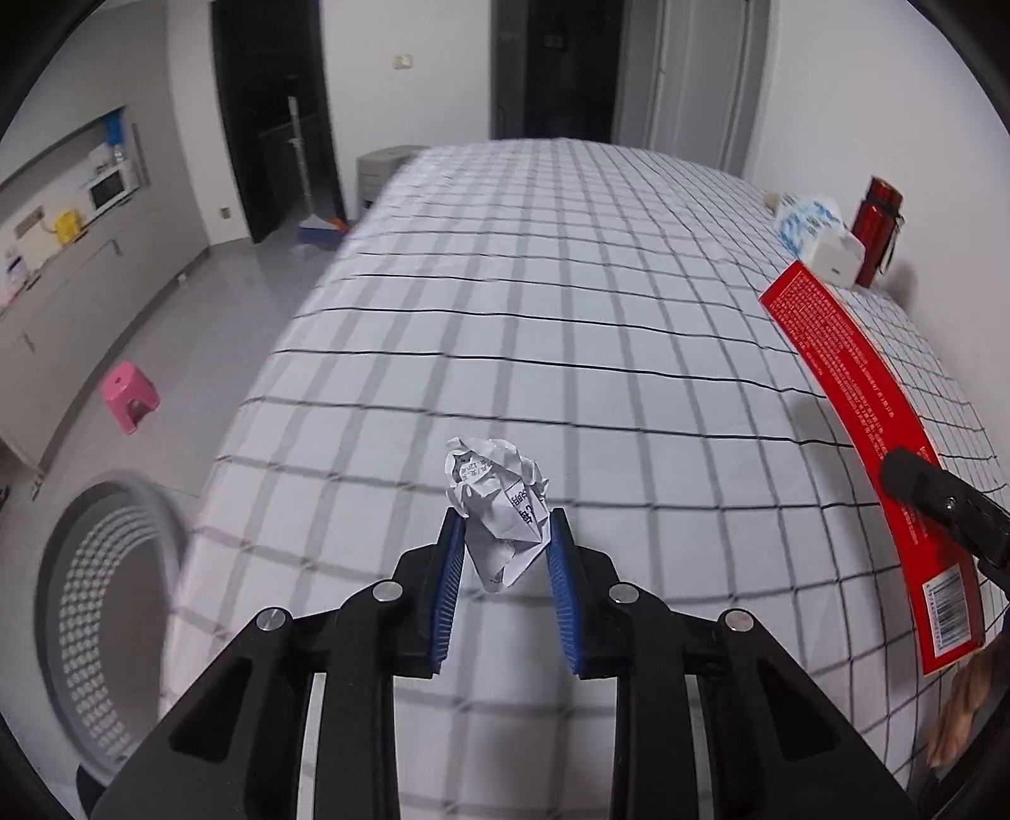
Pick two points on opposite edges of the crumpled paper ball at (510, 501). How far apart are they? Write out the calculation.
True size ~ 2.6 cm
Endpoints: (468, 518), (546, 487)
Apparent size = sqrt((546 - 468)**2 + (518 - 487)**2) = 84 px
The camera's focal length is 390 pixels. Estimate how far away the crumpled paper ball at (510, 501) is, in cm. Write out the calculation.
Depth = focal length * true size / apparent size = 390 * 2.6 / 84 = 12.1 cm
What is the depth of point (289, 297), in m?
1.621
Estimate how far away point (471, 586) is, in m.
0.149
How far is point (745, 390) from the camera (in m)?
0.223
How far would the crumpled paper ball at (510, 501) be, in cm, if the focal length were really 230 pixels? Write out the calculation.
Depth = focal length * true size / apparent size = 230 * 2.6 / 84 = 7.1 cm
